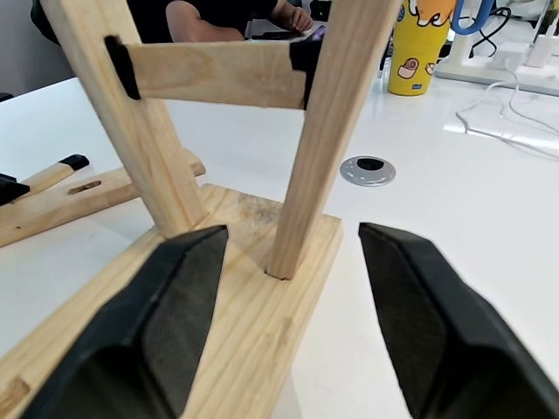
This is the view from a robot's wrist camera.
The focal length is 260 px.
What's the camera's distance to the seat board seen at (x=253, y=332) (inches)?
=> 5.6in.
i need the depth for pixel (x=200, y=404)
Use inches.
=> Around 4.7in.
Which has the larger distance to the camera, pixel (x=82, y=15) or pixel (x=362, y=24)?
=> Pixel (x=82, y=15) is the farther one.
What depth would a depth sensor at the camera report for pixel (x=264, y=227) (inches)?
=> It's about 7.8in away.
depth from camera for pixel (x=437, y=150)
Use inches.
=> It's 12.5in away.
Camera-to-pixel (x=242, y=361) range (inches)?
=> Estimated at 5.2in.
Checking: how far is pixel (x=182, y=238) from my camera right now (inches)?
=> Roughly 3.1in.
